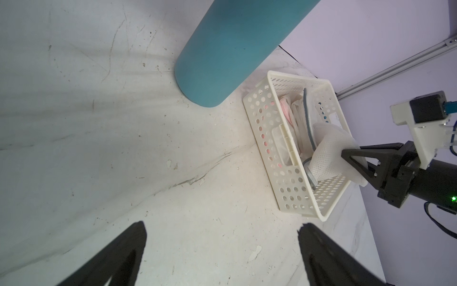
Which direction and how far sideways to align the fingertips with the white basket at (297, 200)? (Unit: cm)
12.8 to the right
Is the blue vase beyond where the jaws end up after a 20 cm advance along their pointing direction? Return a boolean.
False
I'd like the distance from the camera to the white basket. (Unit: cm) Number only.
28.2
Which way should the end effector shift to line up with the blue vase, left or right?
right
